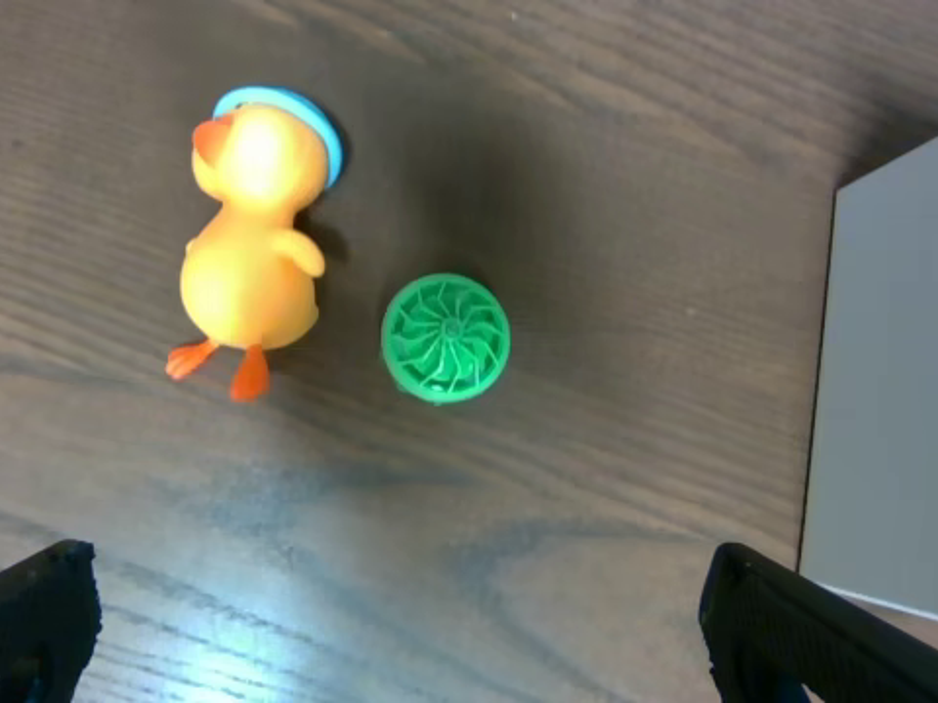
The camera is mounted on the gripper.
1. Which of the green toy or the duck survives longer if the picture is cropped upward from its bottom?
the duck
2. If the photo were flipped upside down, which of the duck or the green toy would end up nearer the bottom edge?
the duck
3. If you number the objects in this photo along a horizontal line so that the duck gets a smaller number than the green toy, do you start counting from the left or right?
left
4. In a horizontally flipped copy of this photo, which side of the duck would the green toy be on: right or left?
left
